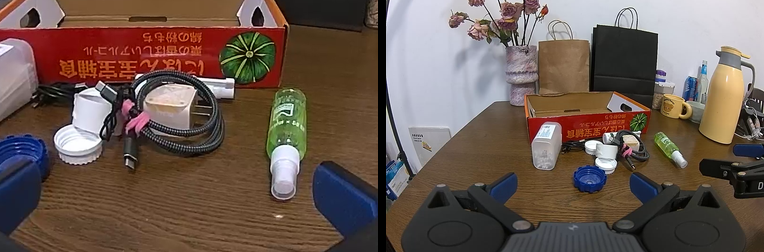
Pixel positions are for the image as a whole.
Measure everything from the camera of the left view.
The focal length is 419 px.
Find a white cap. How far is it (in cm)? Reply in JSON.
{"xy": [77, 145], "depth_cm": 32.9}
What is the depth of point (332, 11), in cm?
61.6
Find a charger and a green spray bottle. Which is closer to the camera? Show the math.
Charger: at (172, 115), depth ≈ 35.8 cm
Green spray bottle: at (285, 135), depth ≈ 32.0 cm
Compare the depths: 32.0 < 35.8
Closer: green spray bottle
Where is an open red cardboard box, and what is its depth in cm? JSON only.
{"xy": [132, 54], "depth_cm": 43.2}
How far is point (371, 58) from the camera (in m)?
0.524
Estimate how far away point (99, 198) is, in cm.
29.5
